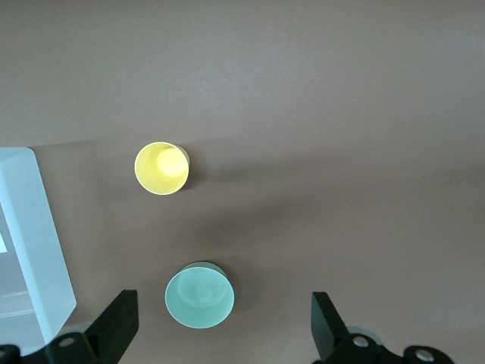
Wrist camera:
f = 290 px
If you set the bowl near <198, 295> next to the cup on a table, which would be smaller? cup
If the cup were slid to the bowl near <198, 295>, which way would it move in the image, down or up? down
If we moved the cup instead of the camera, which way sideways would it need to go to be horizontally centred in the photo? right
